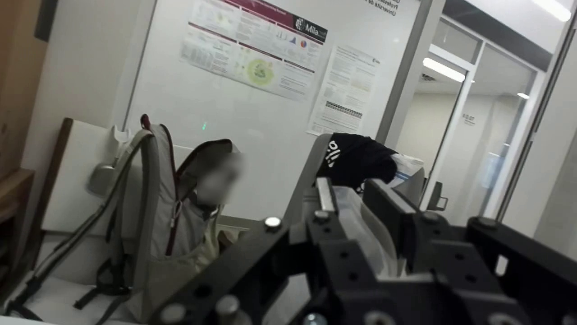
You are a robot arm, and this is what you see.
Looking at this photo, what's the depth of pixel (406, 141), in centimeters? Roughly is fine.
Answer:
210 cm
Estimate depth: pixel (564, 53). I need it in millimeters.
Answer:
1843 mm
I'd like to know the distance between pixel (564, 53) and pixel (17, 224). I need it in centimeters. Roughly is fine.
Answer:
251 cm
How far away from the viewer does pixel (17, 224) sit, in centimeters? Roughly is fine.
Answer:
71 cm
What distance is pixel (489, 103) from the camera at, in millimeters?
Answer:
2742 mm
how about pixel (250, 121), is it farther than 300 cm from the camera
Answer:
no
